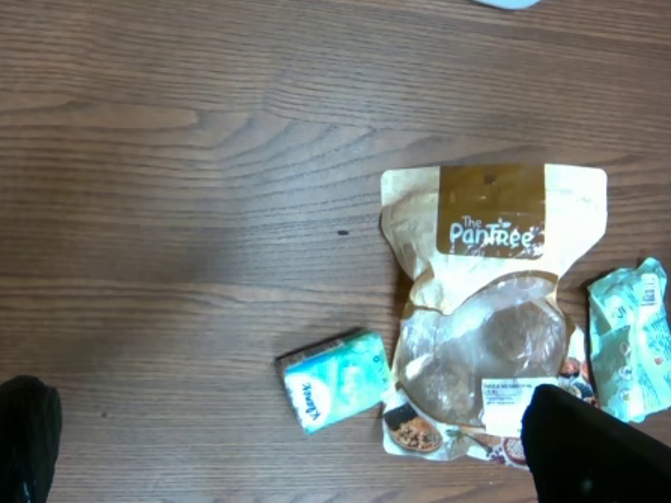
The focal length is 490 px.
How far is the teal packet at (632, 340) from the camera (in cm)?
38.7
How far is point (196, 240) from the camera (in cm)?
35.3
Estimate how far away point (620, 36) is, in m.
0.40
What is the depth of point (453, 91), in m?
0.38
